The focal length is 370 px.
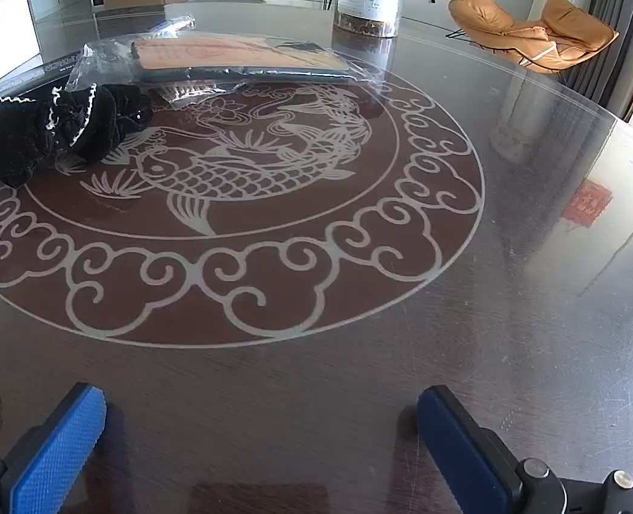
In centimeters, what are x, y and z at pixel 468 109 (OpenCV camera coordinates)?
(13.2, -12.4, 27.8)

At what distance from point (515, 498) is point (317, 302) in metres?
0.098

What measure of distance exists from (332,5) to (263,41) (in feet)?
8.322

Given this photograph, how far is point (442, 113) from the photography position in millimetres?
261

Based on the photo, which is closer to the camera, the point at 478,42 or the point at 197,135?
the point at 197,135

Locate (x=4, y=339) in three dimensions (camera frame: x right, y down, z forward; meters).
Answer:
(-0.124, 0.032, 0.107)

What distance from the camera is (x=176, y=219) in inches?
6.21

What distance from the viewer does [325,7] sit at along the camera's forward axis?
2.229 meters

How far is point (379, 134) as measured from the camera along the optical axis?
0.735 ft

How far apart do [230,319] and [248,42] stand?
228 mm

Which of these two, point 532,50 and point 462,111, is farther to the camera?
point 532,50

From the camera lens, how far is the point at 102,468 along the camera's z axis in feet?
0.289

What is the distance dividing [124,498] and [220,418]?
41mm

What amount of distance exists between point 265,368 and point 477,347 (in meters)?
0.083

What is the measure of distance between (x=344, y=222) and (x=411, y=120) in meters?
0.125

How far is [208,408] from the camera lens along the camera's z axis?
0.355ft

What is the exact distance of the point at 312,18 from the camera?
0.408 m

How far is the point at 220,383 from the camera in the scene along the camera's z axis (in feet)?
0.375

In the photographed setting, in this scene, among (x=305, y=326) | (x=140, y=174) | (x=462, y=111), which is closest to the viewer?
(x=305, y=326)

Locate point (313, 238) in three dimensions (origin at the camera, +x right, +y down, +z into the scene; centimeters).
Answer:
(-0.1, -0.8, 16.0)

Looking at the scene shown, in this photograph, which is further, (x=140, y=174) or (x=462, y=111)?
(x=462, y=111)

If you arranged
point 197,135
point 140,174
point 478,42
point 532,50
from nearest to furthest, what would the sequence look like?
point 140,174 < point 197,135 < point 532,50 < point 478,42

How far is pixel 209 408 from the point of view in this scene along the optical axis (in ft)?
0.355
